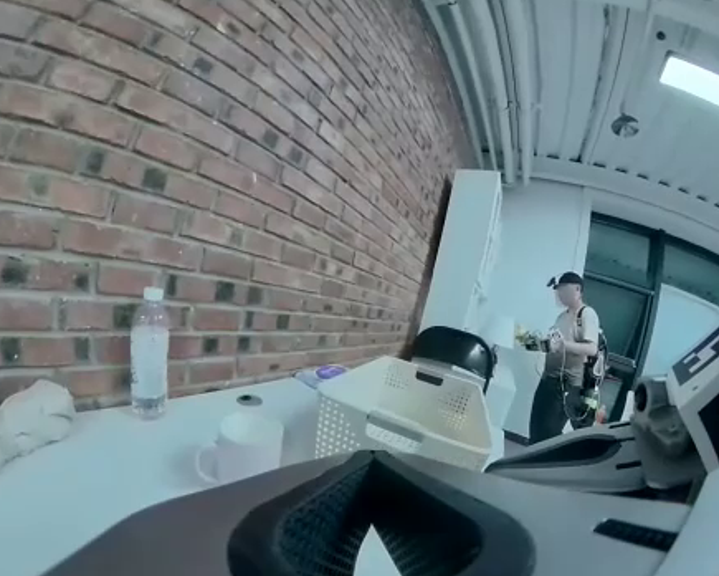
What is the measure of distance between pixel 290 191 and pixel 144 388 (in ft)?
1.680

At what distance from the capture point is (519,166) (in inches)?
82.86

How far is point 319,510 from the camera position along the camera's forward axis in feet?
0.193

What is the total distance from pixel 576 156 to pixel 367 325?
2781mm

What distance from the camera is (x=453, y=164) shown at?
5.110ft

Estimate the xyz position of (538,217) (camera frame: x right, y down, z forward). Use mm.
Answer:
(1762, -761, 2187)

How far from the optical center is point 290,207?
0.604m

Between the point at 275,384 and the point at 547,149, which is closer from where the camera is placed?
the point at 275,384

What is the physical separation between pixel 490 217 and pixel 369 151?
0.830m

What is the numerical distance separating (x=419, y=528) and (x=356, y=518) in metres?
0.031

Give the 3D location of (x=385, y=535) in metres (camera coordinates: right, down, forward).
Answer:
(0.010, 0.095, 0.068)

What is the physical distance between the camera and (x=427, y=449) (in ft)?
0.807

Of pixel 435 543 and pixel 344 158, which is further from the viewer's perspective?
pixel 344 158

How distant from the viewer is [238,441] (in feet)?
0.760

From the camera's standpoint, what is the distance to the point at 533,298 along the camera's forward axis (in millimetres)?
2102

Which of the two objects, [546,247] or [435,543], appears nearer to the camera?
[435,543]

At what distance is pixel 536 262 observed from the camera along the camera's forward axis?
7.007 ft

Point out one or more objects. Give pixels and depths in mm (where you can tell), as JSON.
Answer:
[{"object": "basket", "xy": [409, 406], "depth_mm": 576}, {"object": "cup", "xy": [245, 444], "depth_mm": 230}, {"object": "person", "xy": [569, 360]}]
